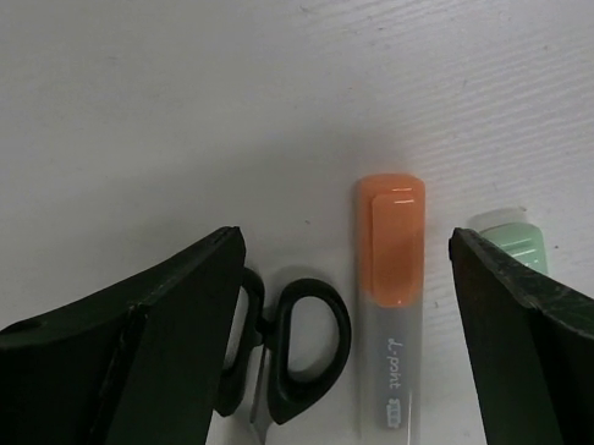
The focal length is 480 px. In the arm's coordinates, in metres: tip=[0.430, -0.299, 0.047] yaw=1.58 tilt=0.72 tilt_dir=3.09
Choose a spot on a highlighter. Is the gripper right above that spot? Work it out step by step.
Highlighter: pixel (390, 199)
Going straight down, the gripper lands at: (345, 217)
Offset right in the image: about 0.015 m
Offset up in the image: about 0.009 m
Image right, in the arm's axes = (cos(yaw), sin(yaw)) = (cos(1.58), sin(1.58)) = (-0.009, 1.000)
Image up, in the arm's axes = (-sin(yaw), cos(yaw)) = (-1.000, -0.009)
Move = offset right * image right + offset up * image up = 0.015 * (-0.009, 1.000) + 0.009 * (-1.000, -0.009) = (-0.009, 0.015) m
Target = tip + move = (0.430, -0.299) + (-0.009, 0.015) = (0.421, -0.284) m
Distance to move = sqrt((-0.009)^2 + 0.015^2) = 0.017 m
Lined up (within 0.02 m)? 0.017 < 0.02, so yes
